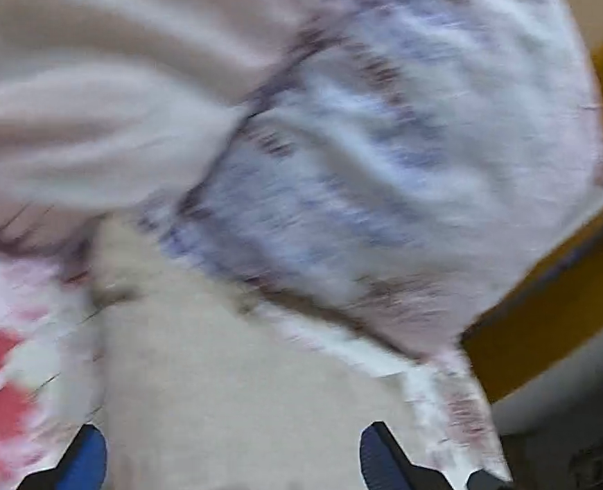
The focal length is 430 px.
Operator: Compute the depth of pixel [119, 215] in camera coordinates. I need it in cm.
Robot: 21.2 centimetres
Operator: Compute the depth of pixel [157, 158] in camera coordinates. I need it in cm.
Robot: 20.6 centimetres
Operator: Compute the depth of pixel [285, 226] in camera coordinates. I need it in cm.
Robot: 30.2 centimetres
